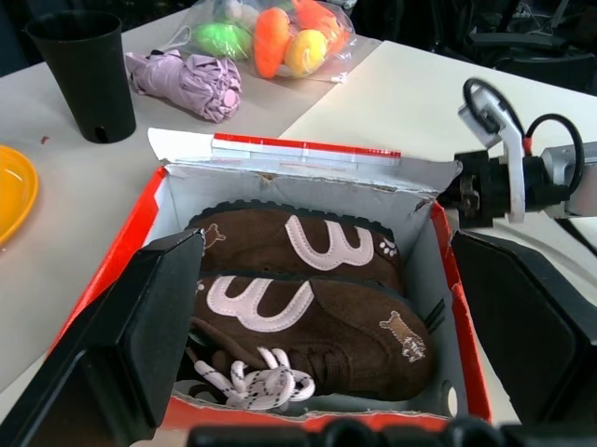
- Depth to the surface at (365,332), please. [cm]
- 19.5 cm
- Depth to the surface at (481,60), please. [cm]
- 95.2 cm
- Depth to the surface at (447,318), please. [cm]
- 20.9 cm
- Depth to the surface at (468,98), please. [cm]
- 26.8 cm
